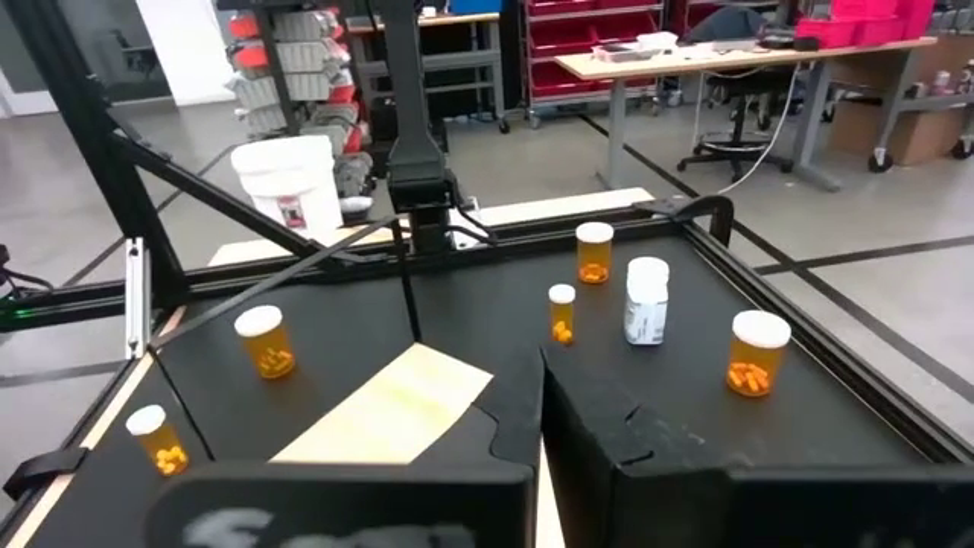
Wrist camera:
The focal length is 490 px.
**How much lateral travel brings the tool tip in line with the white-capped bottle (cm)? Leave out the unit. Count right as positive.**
14.5

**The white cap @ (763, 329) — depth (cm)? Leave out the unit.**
42.4

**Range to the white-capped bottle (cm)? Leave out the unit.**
49.1

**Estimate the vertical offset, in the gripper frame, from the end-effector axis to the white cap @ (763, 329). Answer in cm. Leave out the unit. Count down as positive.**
13.7

